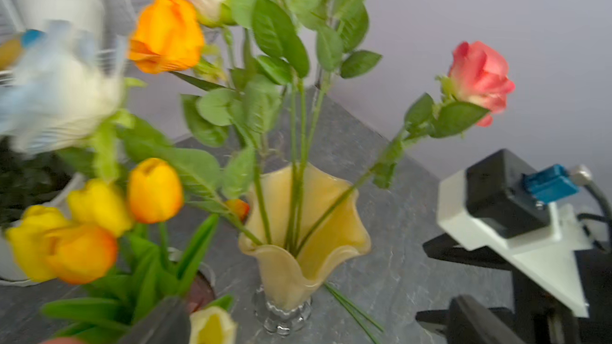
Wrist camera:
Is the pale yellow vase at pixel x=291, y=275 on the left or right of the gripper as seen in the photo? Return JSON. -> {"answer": "left"}
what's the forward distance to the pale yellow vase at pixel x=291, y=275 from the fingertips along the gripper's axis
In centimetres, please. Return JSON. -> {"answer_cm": 15.7}
